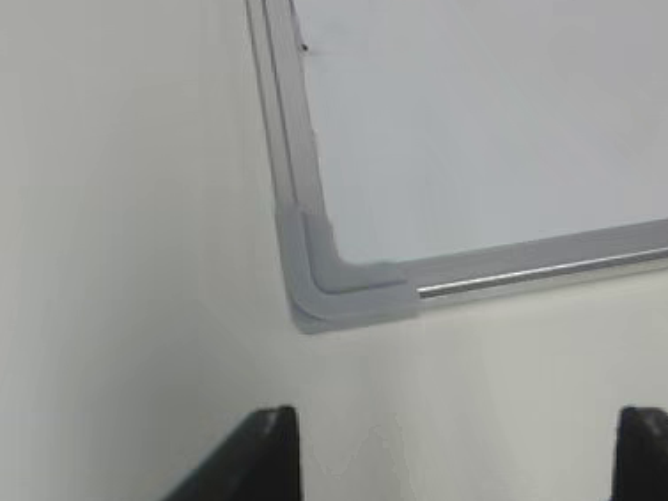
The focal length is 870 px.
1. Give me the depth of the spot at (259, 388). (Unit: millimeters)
318 millimeters.
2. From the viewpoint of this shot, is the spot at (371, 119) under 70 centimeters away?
Yep.
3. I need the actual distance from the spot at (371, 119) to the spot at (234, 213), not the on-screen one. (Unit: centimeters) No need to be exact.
7 centimeters.
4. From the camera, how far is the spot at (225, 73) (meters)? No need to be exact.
0.36 meters.
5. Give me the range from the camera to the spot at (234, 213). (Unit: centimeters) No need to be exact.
34 centimeters.
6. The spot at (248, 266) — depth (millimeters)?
334 millimeters.
